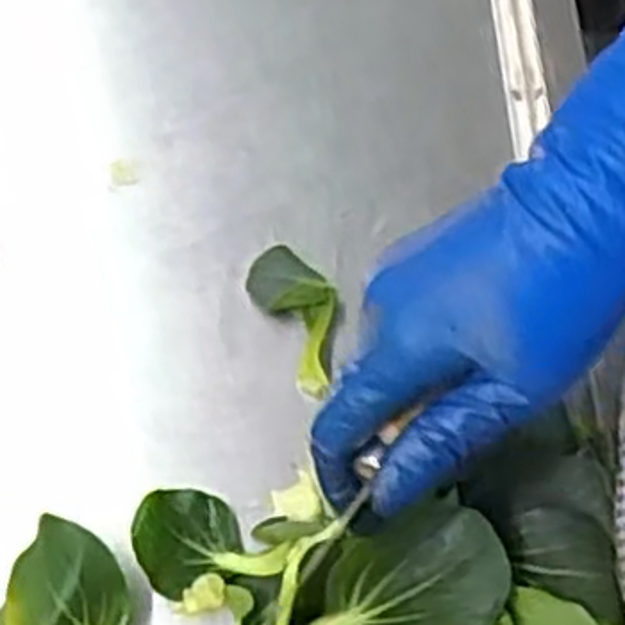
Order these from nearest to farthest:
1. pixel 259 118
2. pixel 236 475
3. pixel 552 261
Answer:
pixel 552 261 < pixel 236 475 < pixel 259 118

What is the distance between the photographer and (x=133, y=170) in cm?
48.4

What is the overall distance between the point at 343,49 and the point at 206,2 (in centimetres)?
6.4

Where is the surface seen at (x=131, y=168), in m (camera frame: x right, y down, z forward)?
(-0.077, -0.061, 0.484)

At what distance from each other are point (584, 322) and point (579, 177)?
4.2cm

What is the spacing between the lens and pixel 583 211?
34.4 centimetres

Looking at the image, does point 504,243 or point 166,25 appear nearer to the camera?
point 504,243

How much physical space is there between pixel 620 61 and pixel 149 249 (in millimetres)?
200

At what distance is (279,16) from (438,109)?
0.267 ft

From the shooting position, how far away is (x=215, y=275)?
0.472 meters

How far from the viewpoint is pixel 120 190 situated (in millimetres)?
482

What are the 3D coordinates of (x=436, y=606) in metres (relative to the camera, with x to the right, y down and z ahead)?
(0.042, 0.100, 0.390)

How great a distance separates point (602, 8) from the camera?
55.08 inches

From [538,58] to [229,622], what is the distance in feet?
0.879

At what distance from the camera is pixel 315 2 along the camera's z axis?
524 millimetres

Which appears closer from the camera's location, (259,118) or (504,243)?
(504,243)

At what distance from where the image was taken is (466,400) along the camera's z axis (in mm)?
340

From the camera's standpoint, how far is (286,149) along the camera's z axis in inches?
19.39

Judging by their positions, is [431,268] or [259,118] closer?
[431,268]

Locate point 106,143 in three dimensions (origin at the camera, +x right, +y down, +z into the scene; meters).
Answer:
(-0.088, -0.072, 0.486)

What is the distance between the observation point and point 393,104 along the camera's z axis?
1.672ft

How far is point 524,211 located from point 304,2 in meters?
0.216

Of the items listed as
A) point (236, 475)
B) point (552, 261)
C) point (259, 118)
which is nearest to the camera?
point (552, 261)
